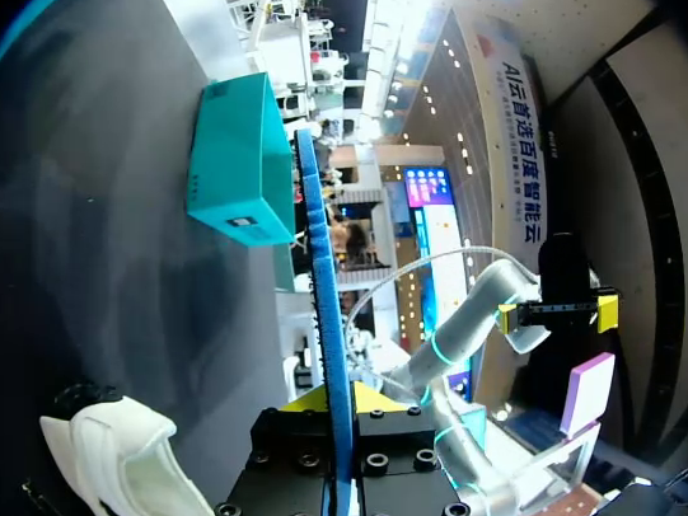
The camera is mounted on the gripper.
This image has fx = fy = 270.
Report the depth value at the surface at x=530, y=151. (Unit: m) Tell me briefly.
Looks like 4.63 meters.
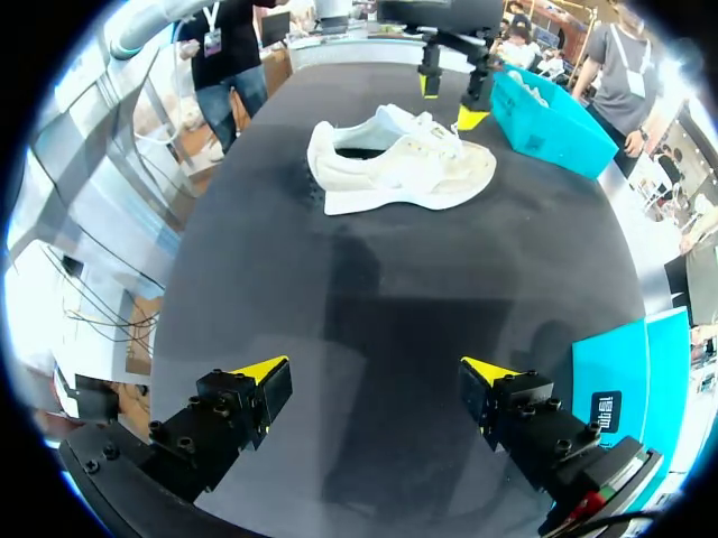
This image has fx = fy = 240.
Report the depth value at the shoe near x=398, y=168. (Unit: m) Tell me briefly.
Looks like 0.26 meters.
